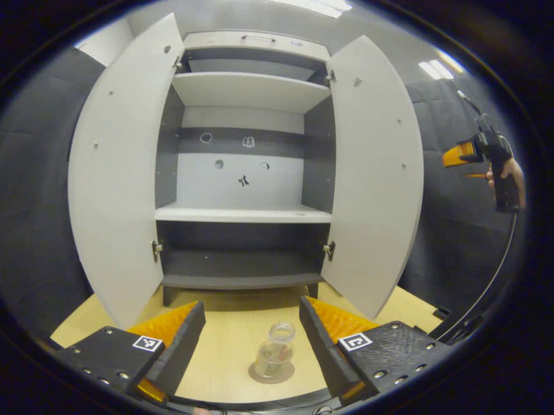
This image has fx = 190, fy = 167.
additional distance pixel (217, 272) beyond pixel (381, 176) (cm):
15.8
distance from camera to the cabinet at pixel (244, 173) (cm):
70.7
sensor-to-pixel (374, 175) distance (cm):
36.1
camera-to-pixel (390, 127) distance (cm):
29.1
